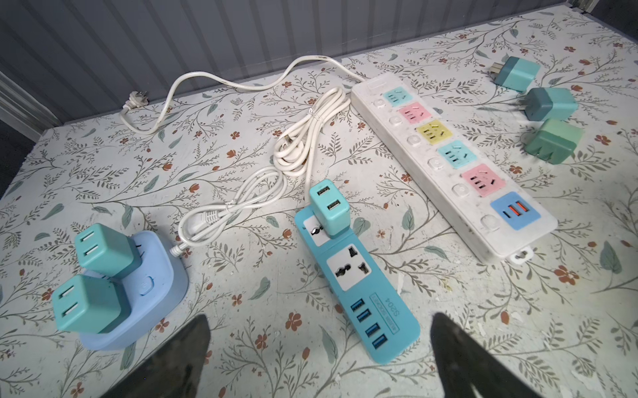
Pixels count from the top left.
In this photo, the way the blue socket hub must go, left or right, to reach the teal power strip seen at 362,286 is right.
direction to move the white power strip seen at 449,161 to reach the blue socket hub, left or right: left
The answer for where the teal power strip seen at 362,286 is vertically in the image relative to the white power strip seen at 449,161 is down.
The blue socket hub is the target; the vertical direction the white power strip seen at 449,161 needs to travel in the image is down.
